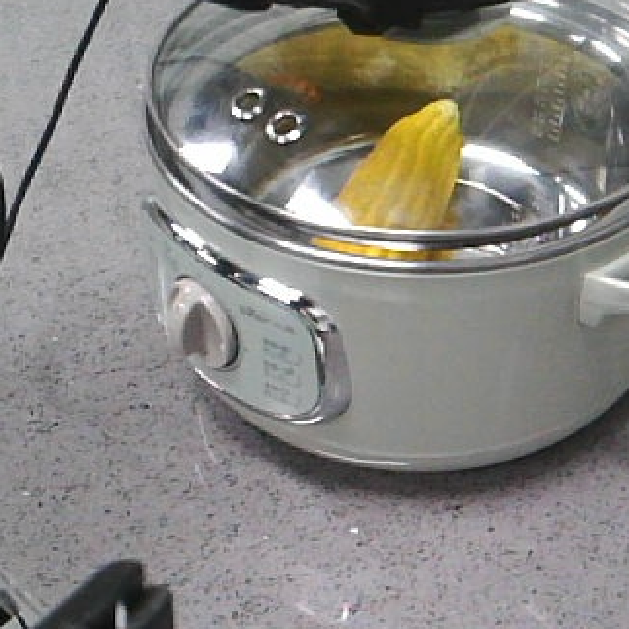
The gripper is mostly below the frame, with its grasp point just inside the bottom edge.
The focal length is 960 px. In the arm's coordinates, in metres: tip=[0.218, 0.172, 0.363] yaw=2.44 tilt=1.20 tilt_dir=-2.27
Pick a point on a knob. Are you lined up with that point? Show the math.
Knob: at (199, 328)
Going straight down, the gripper lands: below the image
Gap right in the image ~ -0.085 m
Gap up in the image ~ 0.228 m
Image right, in the arm's axes = (cos(yaw), sin(yaw)) = (cos(2.44), sin(2.44)) = (-0.764, 0.645)
Image up, in the arm's axes = (-sin(yaw), cos(yaw)) = (-0.645, -0.764)
Move = gap right * image right + gap up * image up = -0.085 * (-0.764, 0.645) + 0.228 * (-0.645, -0.764) = (-0.082, -0.229) m
Goal = tip + move = (0.218, 0.172) + (-0.082, -0.229) = (0.136, -0.057) m
Length of the move = sqrt((-0.082)**2 + (-0.229)**2) = 0.243 m
Lined up (within 0.02 m)? 0.243 >= 0.02, so no
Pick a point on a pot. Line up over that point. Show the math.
Pot: at (464, 343)
Going straight down, the gripper lands: below the image
Gap right in the image ~ 0.019 m
Gap up in the image ~ 0.204 m
Image right, in the arm's axes = (cos(yaw), sin(yaw)) = (cos(2.44), sin(2.44)) = (-0.764, 0.645)
Image up, in the arm's axes = (-sin(yaw), cos(yaw)) = (-0.645, -0.764)
Move = gap right * image right + gap up * image up = 0.019 * (-0.764, 0.645) + 0.204 * (-0.645, -0.764) = (-0.146, -0.144) m
Goal = tip + move = (0.218, 0.172) + (-0.146, -0.144) = (0.072, 0.028) m
Length of the move = sqrt((-0.146)**2 + (-0.144)**2) = 0.205 m
Lined up to begin with (within 0.02 m)? 0.205 >= 0.02, so no
